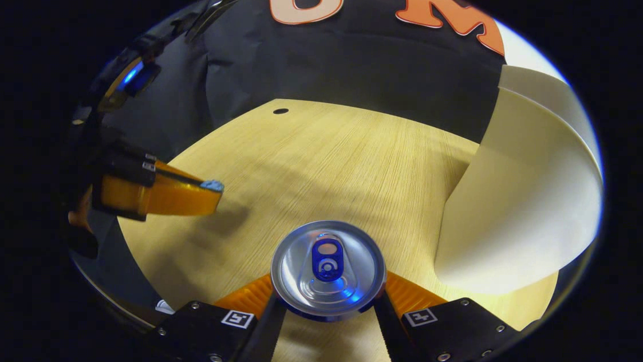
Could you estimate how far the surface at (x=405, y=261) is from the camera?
19 cm.

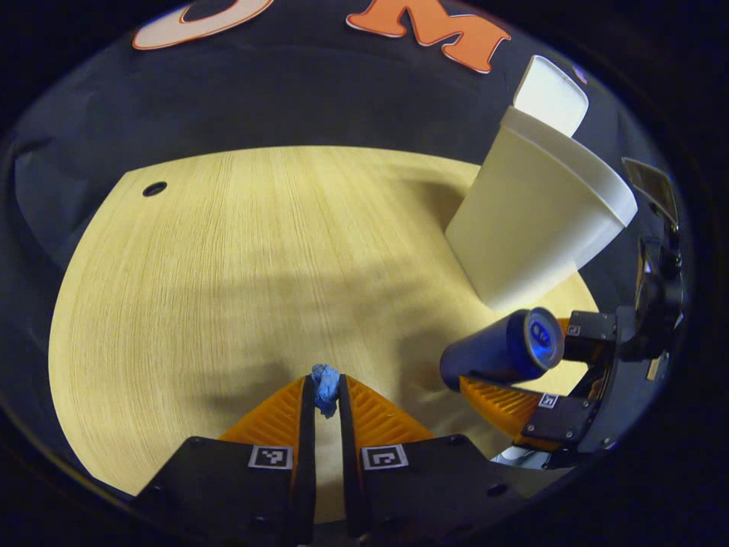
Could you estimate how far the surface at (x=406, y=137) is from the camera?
43 cm.

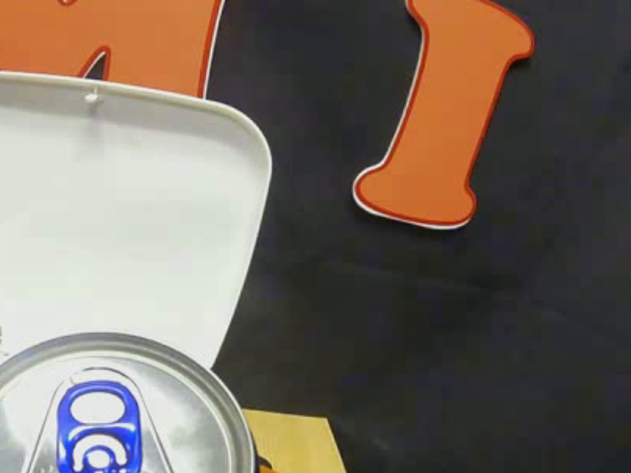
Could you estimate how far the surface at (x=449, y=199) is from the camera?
53 cm.

